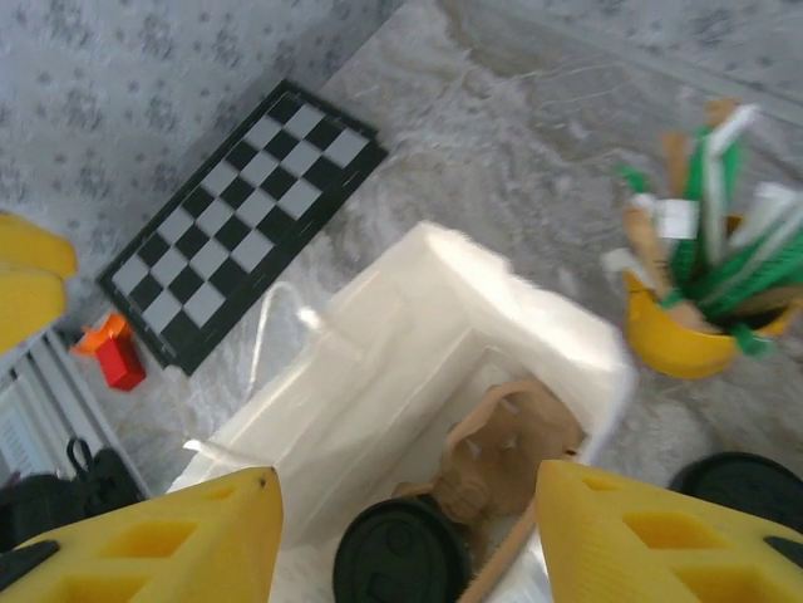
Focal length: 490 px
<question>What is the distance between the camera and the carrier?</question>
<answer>About 42.6 cm.</answer>
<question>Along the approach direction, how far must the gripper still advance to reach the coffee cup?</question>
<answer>About 13.6 cm.</answer>
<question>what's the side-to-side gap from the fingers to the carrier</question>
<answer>Right: 8.6 cm.</answer>
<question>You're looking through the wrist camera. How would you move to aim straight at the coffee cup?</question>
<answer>Left: 0.0 cm, down: 19.4 cm.</answer>
